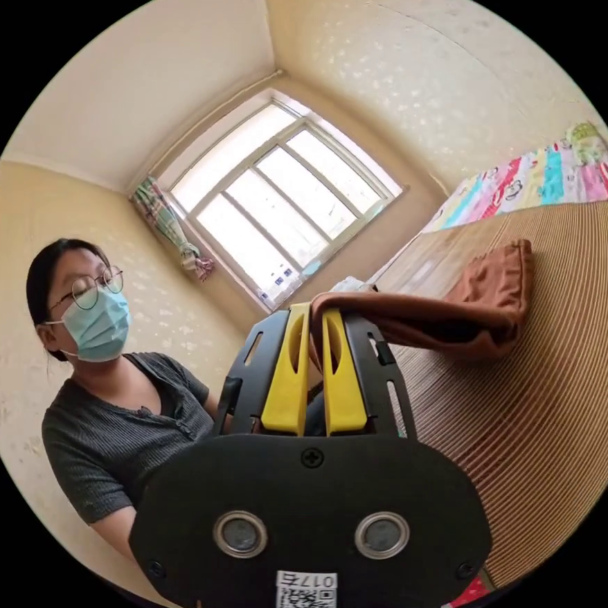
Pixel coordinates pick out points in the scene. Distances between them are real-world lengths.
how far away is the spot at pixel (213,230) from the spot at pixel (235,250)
around 0.4 metres
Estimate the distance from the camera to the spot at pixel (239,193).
around 1.9 metres
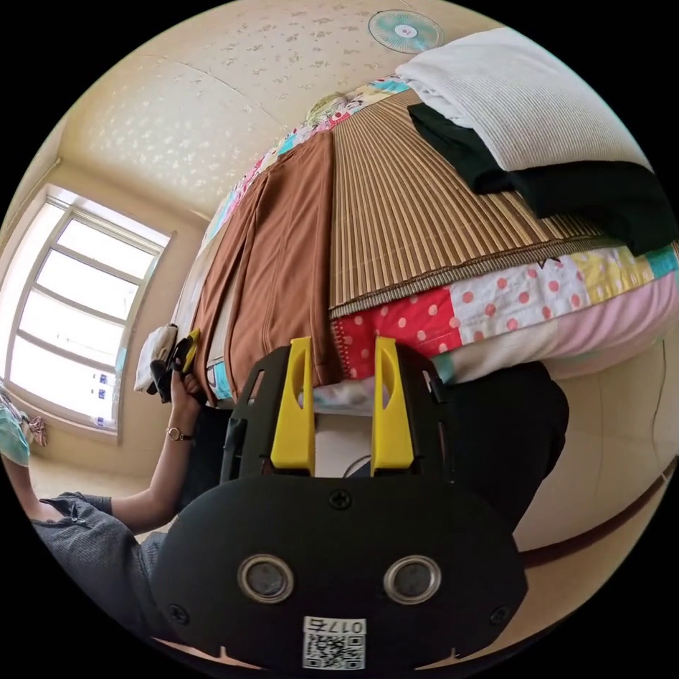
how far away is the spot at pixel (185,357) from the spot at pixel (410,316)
around 0.5 metres
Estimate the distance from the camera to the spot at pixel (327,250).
around 0.2 metres
